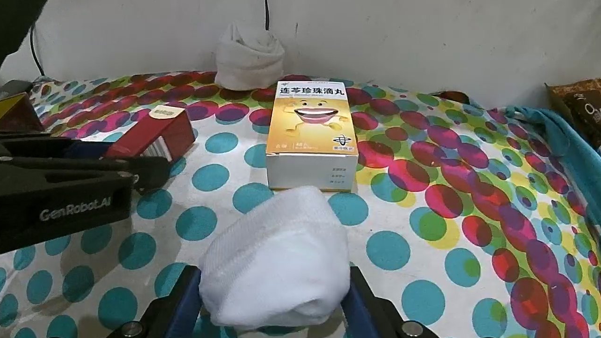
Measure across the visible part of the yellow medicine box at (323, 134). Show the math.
Physical size ≈ 5.0 cm
Opposite edges: (268, 133), (355, 136)
Size in pixels = √((355 - 268)² + (136 - 133)²) = 87 px
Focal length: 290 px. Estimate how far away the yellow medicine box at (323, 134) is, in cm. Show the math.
Distance = focal length · physical size / size in pixels = 290 · 5.0 / 87 = 16.7 cm
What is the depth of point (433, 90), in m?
0.253
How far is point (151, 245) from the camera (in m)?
0.152
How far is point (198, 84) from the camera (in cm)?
27.5
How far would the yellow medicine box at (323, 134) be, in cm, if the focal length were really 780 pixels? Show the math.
Distance = focal length · physical size / size in pixels = 780 · 5.0 / 87 = 44.8 cm
